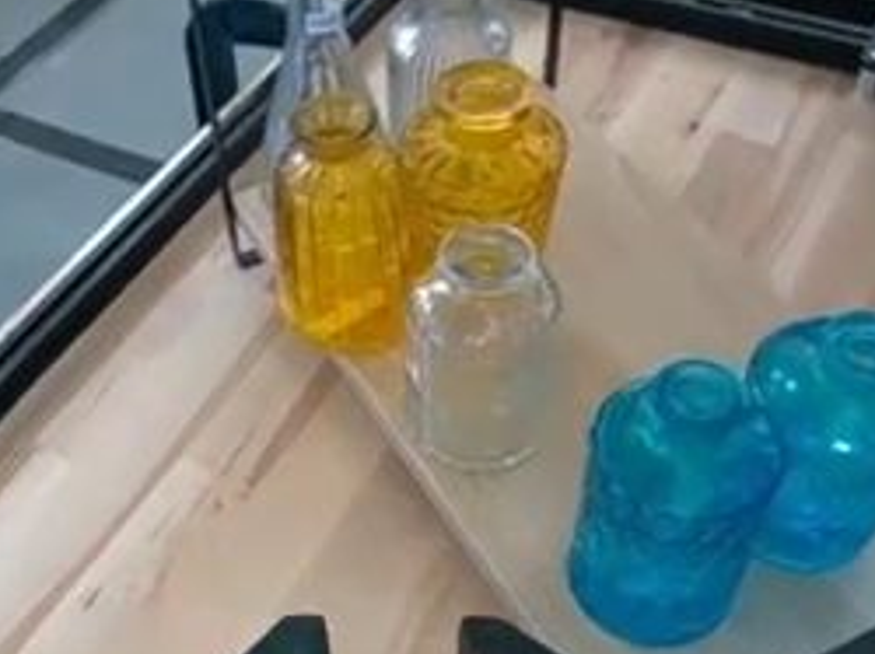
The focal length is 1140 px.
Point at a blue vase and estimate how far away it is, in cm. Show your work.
Pixel: (687, 459)
Opposite edges: (590, 472), (754, 533)
Size in pixels = √((754 - 590)² + (533 - 472)²) = 175 px
Actual size ≈ 5.7 cm
Distance = focal length × actual size / size in pixels = 1140 × 5.7 / 175 = 37.1 cm
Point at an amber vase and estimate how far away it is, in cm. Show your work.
Pixel: (484, 141)
Opposite edges: (404, 165), (564, 150)
Size in pixels = √((564 - 404)² + (165 - 150)²) = 161 px
Actual size ≈ 6.9 cm
Distance = focal length × actual size / size in pixels = 1140 × 6.9 / 161 = 48.9 cm
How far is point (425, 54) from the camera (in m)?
0.516
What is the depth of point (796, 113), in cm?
67.9
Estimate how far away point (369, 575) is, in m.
0.504
